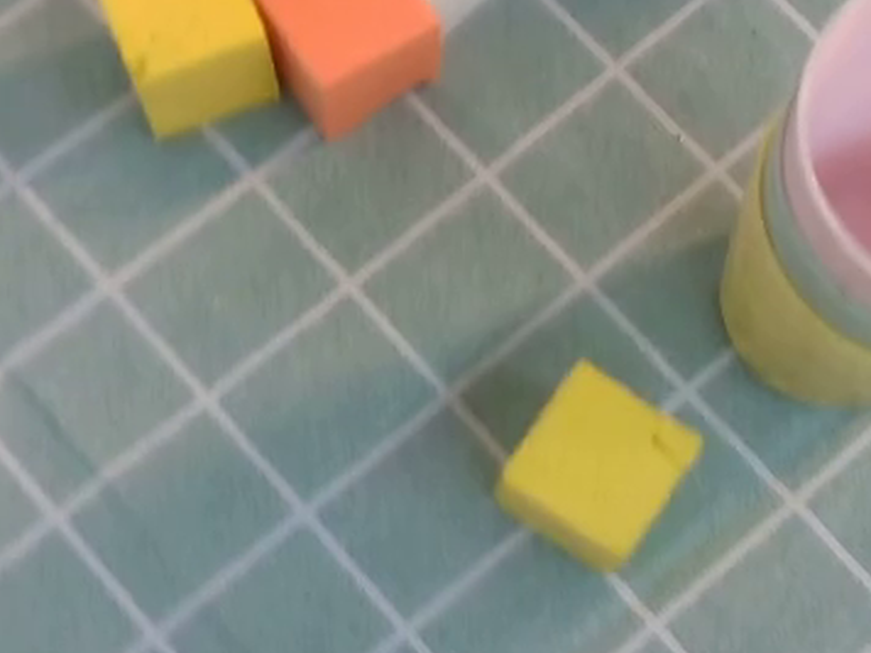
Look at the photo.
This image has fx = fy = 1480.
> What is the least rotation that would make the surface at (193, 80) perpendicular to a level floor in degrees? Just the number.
1
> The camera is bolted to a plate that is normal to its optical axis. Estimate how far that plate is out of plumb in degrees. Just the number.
74
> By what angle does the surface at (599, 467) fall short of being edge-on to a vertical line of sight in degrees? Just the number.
90
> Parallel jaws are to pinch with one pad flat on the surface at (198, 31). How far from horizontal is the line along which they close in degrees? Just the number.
89
